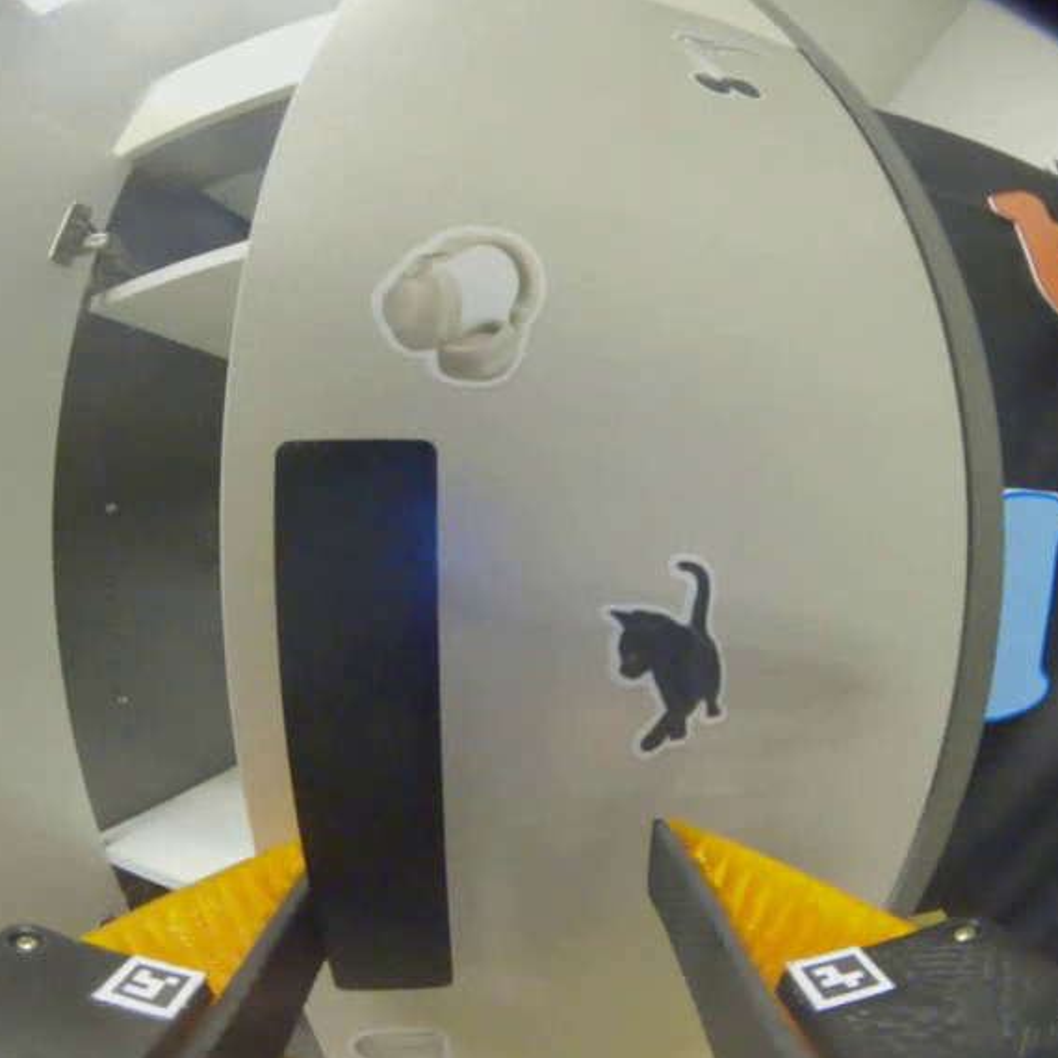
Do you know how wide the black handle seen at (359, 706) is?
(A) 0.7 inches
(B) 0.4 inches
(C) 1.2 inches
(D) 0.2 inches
C

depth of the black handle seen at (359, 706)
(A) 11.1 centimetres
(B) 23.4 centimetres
A

